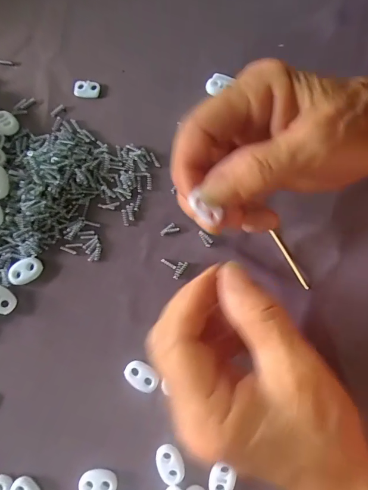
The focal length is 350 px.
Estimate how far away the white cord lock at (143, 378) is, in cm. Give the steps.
Edges: (125, 366), (156, 387)
Real span ≈ 2.4 cm
Apparent span = √((156 - 125)² + (387 - 366)²) = 37 px
Distance from the camera = focal length × real span / apparent span = 350 × 2.4 / 37 = 22.7 cm
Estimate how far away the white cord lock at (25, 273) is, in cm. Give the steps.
Edges: (8, 279), (42, 263)
Real span ≈ 2.5 cm
Apparent span = √((42 - 8)² + (279 - 263)²) = 38 px
Distance from the camera = focal length × real span / apparent span = 350 × 2.5 / 38 = 23.0 cm
